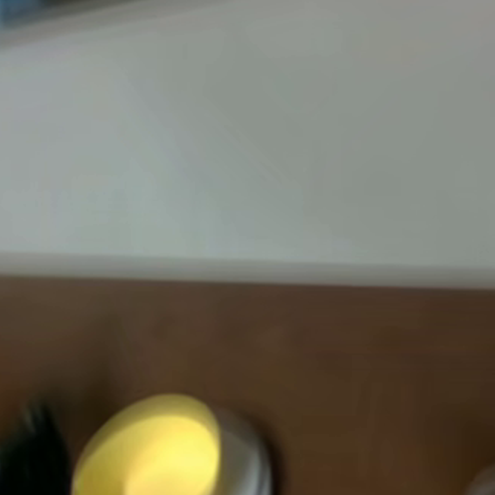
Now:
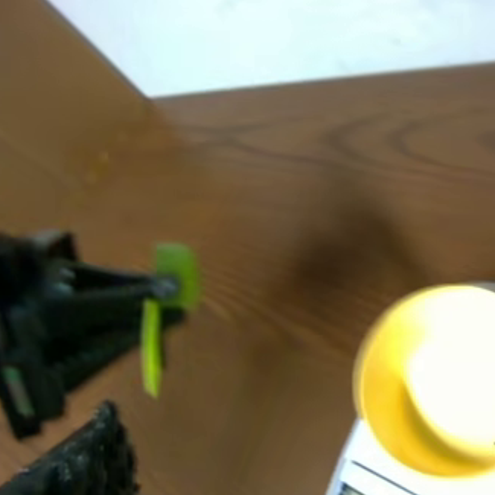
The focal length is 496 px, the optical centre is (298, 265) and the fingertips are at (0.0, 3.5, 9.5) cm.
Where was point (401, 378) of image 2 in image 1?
[115, 492]
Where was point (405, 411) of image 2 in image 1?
out of view
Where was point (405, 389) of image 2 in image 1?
out of view
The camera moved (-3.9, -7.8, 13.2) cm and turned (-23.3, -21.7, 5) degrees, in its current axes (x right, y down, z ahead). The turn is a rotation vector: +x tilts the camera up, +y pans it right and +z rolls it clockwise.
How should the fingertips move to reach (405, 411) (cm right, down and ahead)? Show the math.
Same point in image 1: out of view, so can't triangulate
Depth ≈ 33.2 cm
Right of the camera = (x − centre x) × depth ÷ focal length = (405 − 298) × 33.2 ÷ 496 = 7.2 cm
Down from the camera = (y − centre y) × depth ÷ focal length = (411 − 265) × 33.2 ÷ 496 = 9.8 cm
Offset = (right, down, depth) − fingertips = (7.2, 9.8, 33.2) − (0.0, 3.5, 9.5) = (7.2, 6.3, 23.7) cm
Would closing now pinch that exact spot? no
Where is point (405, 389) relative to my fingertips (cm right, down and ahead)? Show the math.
Same point in image 1: out of view, so can't triangulate
Depth ≈ 34.0 cm
Right of the camera = (x − centre x) × depth ÷ focal length = (405 − 298) × 34.0 ÷ 496 = 7.3 cm
Down from the camera = (y − centre y) × depth ÷ focal length = (389 − 265) × 34.0 ÷ 496 = 8.5 cm
Offset = (right, down, depth) − fingertips = (7.3, 8.5, 34.0) − (0.0, 3.5, 9.5) = (7.3, 5.0, 24.5) cm
Would closing now pinch that exact spot? no
